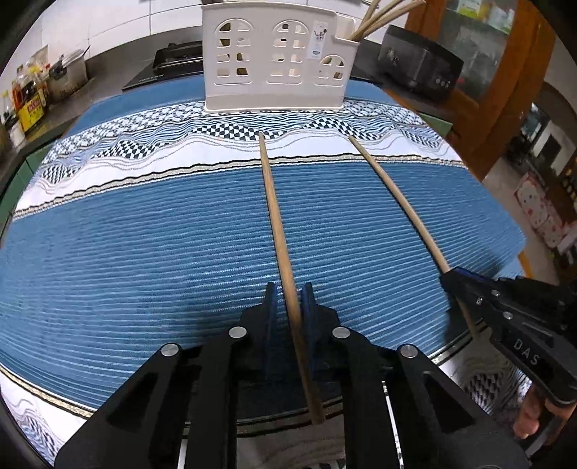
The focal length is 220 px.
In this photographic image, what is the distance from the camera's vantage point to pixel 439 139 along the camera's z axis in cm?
28.5

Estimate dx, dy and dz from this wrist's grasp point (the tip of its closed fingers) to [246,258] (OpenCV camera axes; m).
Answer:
(-0.027, -0.019, 0.005)

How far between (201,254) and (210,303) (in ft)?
0.107

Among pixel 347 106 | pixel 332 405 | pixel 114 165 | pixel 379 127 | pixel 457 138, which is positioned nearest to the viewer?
pixel 332 405

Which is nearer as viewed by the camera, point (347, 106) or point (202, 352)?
point (202, 352)

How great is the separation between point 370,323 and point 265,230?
3.57 inches

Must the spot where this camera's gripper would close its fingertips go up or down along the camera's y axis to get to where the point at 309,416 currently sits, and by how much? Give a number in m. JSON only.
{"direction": "down", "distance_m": 0.064}

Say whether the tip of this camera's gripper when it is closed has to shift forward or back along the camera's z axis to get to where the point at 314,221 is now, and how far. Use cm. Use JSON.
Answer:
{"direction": "forward", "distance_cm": 2.7}

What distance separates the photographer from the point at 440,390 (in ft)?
0.143

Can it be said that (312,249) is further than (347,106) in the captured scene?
No

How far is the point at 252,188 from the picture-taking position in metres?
0.168

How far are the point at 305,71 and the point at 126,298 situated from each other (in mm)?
285

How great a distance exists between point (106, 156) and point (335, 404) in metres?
0.304

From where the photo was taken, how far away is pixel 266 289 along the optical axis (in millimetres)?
114

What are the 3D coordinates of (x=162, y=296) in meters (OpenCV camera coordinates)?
(-0.076, 0.038, 0.113)

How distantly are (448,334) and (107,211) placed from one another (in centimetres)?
28.4

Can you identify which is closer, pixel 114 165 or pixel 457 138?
pixel 114 165

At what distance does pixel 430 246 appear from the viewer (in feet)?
0.515

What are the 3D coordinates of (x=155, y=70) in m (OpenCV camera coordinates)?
(-0.400, -0.483, 0.432)

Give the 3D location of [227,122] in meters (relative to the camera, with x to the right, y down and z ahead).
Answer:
(-0.071, -0.125, 0.222)

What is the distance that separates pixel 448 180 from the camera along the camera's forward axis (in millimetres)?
222

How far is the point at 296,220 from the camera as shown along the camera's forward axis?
15.6 centimetres

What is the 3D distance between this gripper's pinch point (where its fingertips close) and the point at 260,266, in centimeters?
2.3

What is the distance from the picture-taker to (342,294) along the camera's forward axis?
0.130 m

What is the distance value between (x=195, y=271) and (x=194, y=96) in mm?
285

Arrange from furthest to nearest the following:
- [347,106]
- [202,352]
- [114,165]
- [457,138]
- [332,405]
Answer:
[457,138] > [347,106] > [114,165] > [332,405] > [202,352]

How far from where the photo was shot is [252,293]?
12.4 centimetres
